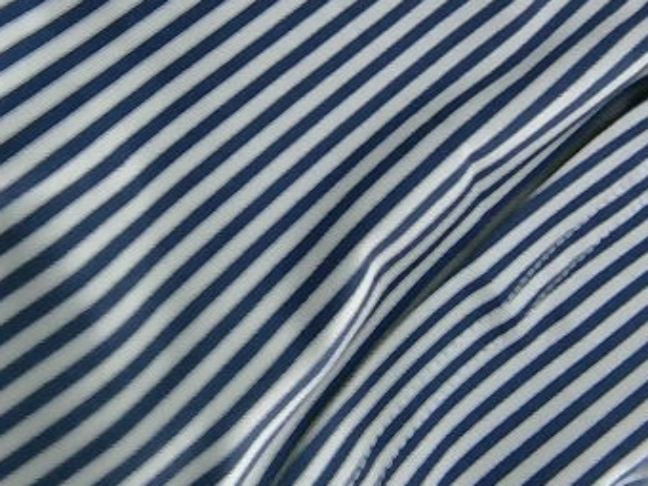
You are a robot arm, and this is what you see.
Q: Which is farther from the spot the photo was taken from, the spot at (506, 412) or the spot at (73, 164)?
[a] the spot at (73, 164) [b] the spot at (506, 412)
A: b
Q: Work out how far the spot at (204, 429) is from the camera's viewpoint.
[a] 354 millimetres [b] 77 millimetres [c] 165 millimetres
A: c
Q: The spot at (21, 263) — depth?
[a] 222 millimetres [b] 152 millimetres [c] 324 millimetres
A: b
Q: Along the viewing direction, how far away is the spot at (544, 90)?
[a] 199 millimetres [b] 112 millimetres [c] 63 millimetres [d] 355 millimetres
A: a
Q: For this image, determine the depth of the spot at (44, 212).
[a] 152 millimetres [b] 34 millimetres [c] 72 millimetres [d] 322 millimetres
A: a
